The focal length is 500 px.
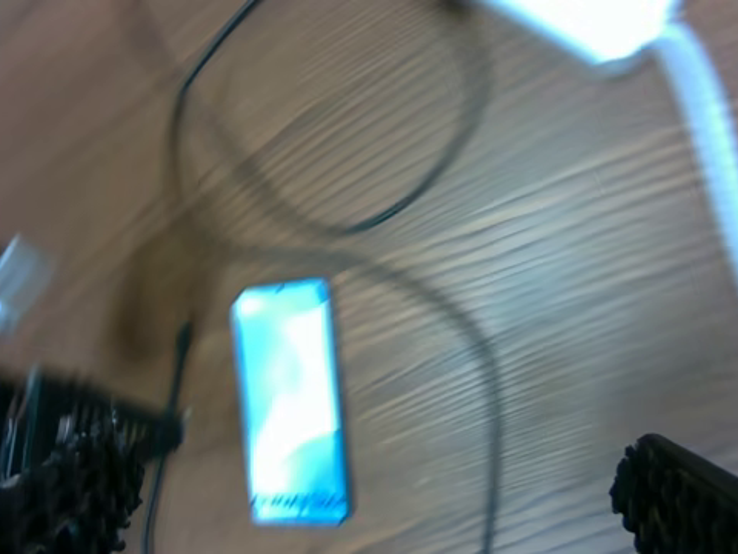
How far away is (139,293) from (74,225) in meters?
0.100

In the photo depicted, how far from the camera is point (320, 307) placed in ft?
1.109

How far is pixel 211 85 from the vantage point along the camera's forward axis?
15.46 inches

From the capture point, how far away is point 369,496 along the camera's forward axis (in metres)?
0.319

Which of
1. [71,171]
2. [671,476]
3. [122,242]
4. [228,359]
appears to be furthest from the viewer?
[71,171]

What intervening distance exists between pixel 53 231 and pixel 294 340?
10.71 inches

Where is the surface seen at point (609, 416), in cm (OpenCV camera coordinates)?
(13.1, 7.6, 26.5)

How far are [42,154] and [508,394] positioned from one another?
18.16 inches

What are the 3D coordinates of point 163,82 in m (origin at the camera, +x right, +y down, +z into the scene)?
(-0.167, -0.159, 0.414)

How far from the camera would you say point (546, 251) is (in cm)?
28.3

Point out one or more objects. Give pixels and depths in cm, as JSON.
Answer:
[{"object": "socket strip", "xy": [580, 22], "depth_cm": 25.9}]

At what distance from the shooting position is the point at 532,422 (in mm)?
281

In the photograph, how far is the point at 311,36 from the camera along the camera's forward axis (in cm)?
35.8

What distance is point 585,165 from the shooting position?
27.7cm

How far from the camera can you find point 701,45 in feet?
0.841

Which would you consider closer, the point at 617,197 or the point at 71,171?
the point at 617,197

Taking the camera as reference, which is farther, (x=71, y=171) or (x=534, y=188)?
(x=71, y=171)

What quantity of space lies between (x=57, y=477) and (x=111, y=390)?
0.384 m
